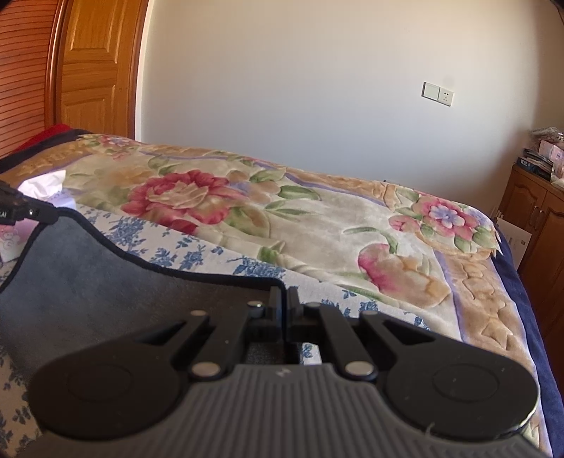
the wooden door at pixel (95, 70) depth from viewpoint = 108 centimetres
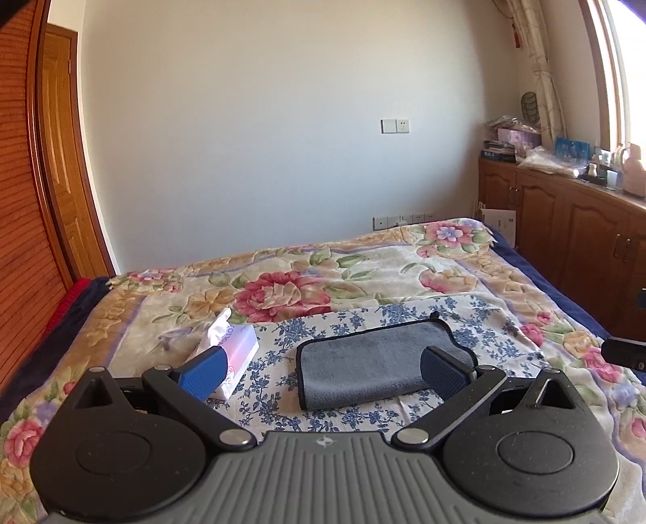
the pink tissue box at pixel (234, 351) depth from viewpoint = 51 centimetres
